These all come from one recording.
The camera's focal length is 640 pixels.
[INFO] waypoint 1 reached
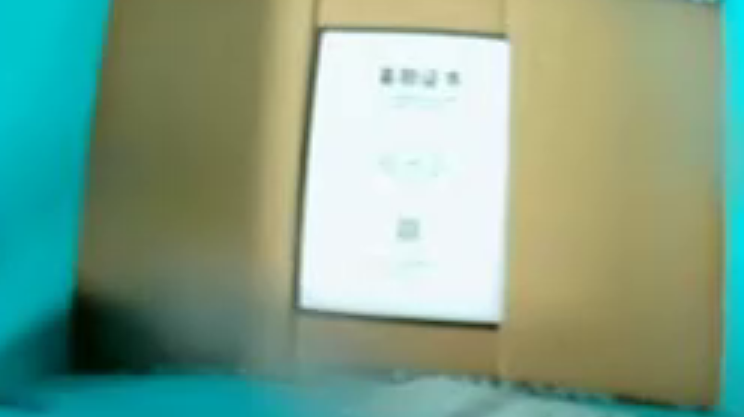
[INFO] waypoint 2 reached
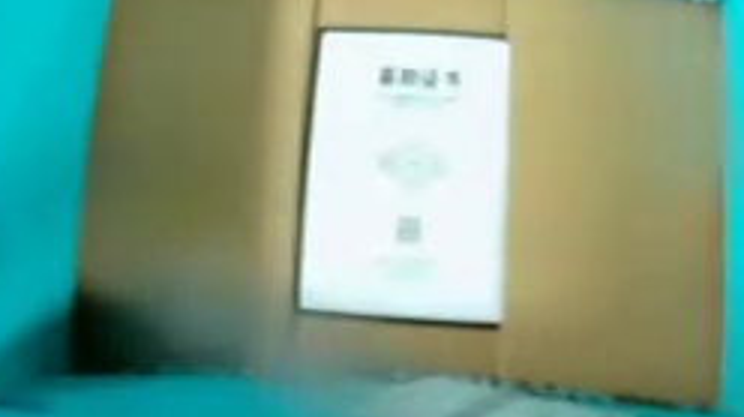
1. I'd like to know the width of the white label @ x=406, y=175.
0.113 m
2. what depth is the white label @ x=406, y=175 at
0.345 m
